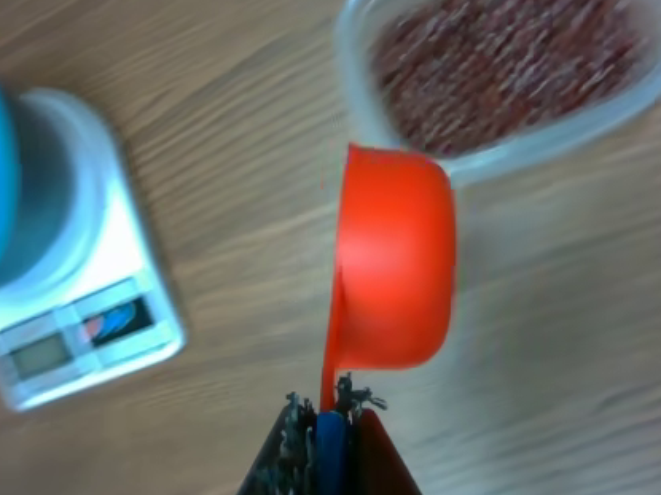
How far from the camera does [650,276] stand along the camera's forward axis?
0.293m

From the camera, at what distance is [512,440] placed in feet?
1.041

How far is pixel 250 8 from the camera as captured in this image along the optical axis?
13.97 inches

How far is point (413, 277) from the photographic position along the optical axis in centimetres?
10.7

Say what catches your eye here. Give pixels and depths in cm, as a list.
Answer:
- dark red beans (500,48): 26.8 cm
- orange-red scoop (394,255): 10.6 cm

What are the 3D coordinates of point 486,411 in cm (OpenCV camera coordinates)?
(9.8, 10.3, 32.1)

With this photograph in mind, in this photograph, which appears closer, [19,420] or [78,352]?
[78,352]

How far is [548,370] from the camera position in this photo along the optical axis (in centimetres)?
31.0

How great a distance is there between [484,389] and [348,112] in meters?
0.197

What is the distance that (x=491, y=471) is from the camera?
0.321m

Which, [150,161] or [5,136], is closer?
[5,136]

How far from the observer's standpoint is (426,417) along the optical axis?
33.2 cm

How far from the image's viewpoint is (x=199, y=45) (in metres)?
0.366

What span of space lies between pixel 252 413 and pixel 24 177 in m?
0.207

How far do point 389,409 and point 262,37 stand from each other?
26.4cm

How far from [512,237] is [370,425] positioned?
0.256 meters

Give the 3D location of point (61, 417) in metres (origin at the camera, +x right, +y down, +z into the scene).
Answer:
(-0.210, 0.134, 0.410)

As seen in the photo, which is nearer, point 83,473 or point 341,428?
point 341,428
